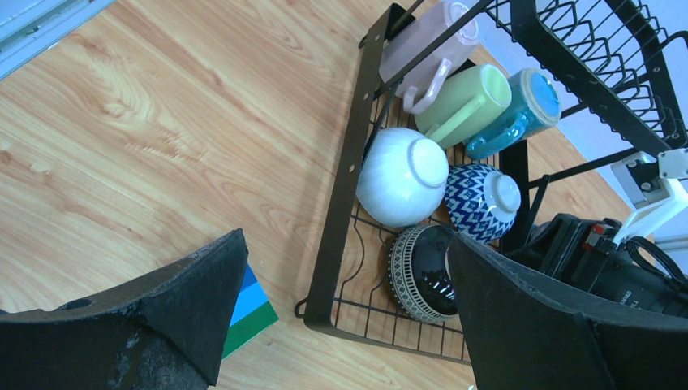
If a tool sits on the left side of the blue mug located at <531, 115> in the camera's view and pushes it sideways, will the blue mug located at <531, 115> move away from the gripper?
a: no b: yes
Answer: b
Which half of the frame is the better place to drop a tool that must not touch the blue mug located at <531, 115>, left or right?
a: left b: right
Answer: a
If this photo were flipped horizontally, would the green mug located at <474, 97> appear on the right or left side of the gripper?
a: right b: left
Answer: b
